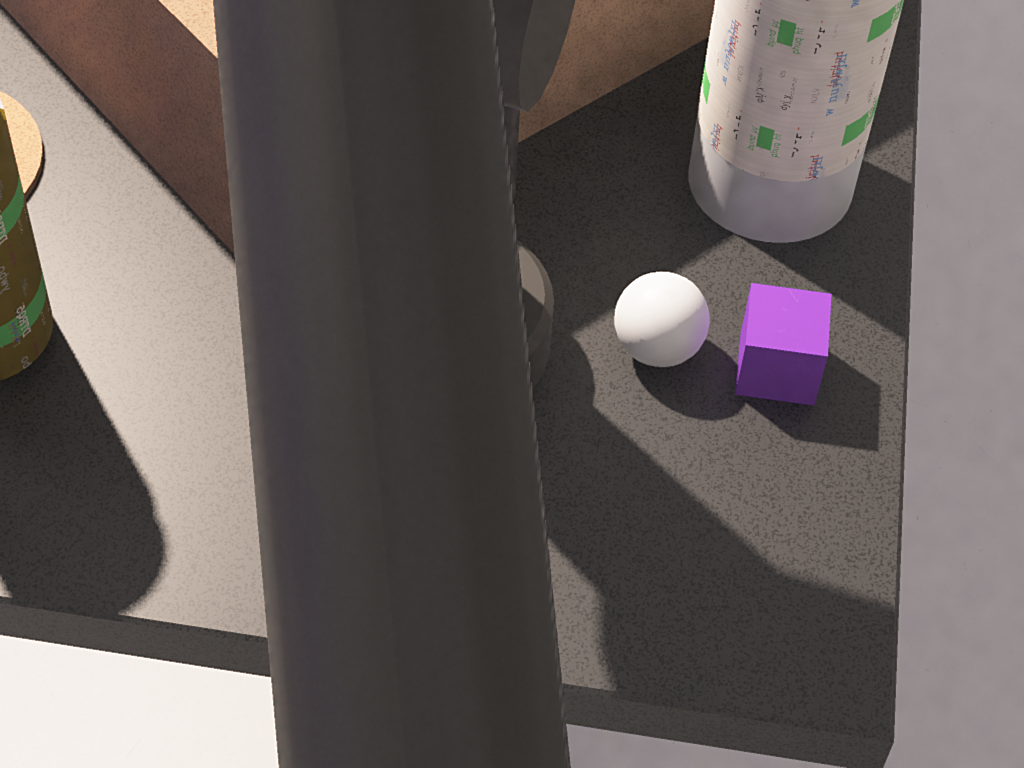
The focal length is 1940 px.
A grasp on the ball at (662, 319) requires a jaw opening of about 3.9 cm.
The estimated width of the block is 3.6 cm.
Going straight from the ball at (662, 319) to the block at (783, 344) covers 5.0 cm.
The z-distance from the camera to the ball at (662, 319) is 79.5 cm.
